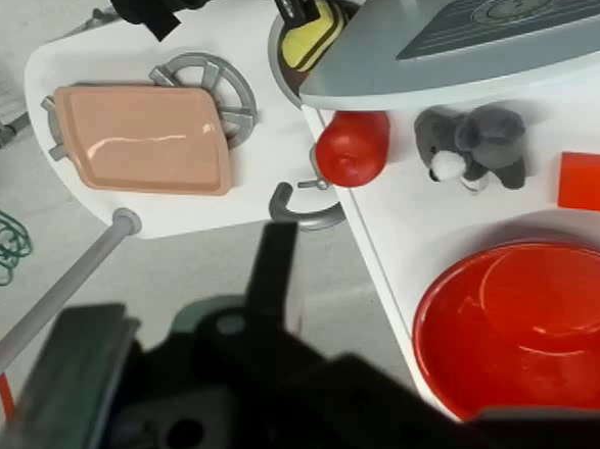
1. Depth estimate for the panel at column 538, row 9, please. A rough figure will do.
Maybe 39 cm.
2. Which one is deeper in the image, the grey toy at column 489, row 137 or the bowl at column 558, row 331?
The farther one is the bowl.
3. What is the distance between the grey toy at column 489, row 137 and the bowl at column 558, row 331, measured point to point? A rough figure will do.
Just about 16 cm.
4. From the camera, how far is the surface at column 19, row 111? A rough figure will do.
I'd estimate 164 cm.
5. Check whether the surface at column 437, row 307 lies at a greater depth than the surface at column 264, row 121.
no
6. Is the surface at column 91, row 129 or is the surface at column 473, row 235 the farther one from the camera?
The surface at column 91, row 129, it's more distant.
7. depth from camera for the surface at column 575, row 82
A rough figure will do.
About 38 cm.
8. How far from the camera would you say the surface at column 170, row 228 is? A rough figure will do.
The surface at column 170, row 228 sits about 106 cm away.
